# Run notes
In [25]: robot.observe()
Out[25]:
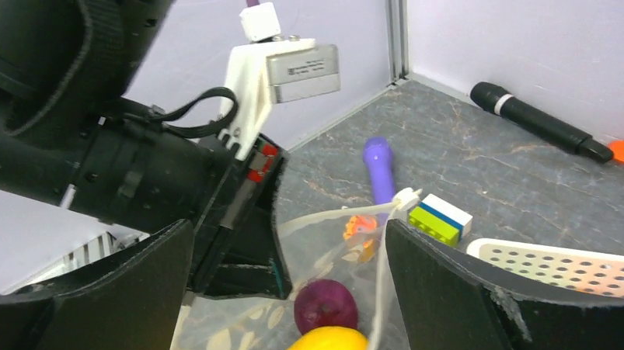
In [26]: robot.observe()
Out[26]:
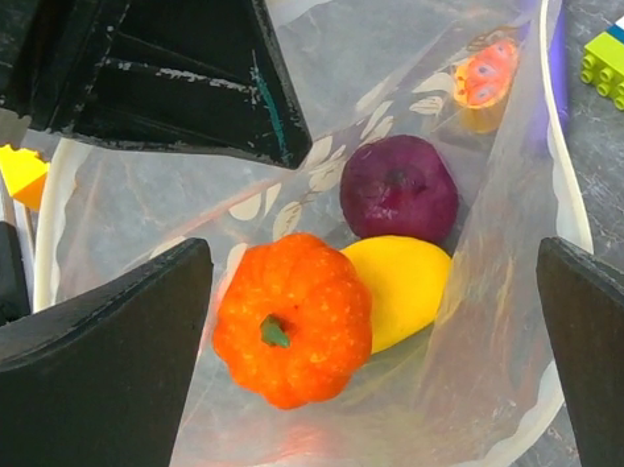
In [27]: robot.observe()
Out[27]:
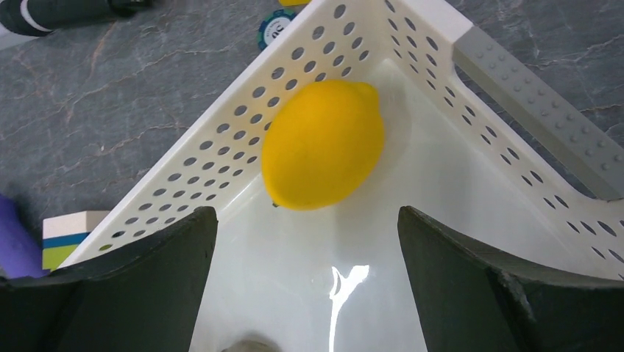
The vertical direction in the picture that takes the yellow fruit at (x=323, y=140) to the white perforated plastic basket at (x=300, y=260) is down.
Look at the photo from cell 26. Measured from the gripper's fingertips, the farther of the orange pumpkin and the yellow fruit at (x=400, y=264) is the yellow fruit.
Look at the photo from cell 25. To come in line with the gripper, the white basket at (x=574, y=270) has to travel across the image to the left.
